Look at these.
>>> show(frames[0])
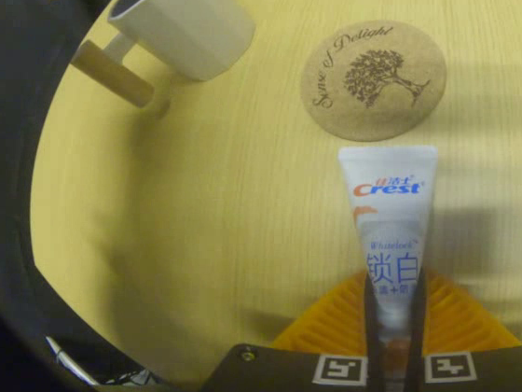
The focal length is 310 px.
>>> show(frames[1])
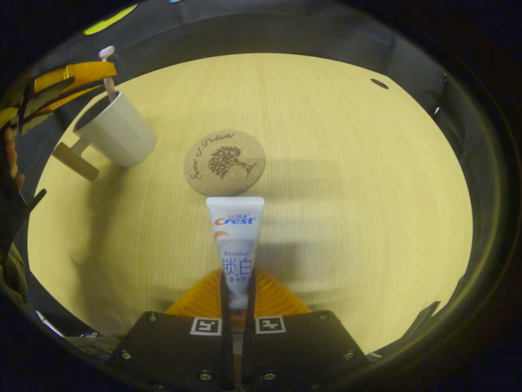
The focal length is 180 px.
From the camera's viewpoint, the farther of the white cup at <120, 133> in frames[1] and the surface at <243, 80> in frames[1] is the surface at <243, 80> in frames[1].
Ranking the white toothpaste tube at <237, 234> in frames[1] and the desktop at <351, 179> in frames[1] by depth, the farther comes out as the desktop.
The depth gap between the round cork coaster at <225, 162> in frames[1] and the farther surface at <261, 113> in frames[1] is 4 cm.
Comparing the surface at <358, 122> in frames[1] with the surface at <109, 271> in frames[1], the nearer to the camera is the surface at <109, 271> in frames[1].
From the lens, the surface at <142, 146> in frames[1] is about 16 cm away.
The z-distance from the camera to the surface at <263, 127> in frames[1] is 18 cm.
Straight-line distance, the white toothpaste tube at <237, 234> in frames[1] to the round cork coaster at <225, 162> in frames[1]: 8 cm.
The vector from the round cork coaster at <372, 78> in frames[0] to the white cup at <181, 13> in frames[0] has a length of 12 cm.
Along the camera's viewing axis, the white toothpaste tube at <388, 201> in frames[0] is 11 cm out.
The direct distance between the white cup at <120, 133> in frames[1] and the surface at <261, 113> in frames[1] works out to 16 cm.
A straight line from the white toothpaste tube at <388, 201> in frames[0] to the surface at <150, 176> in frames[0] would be 17 cm long.
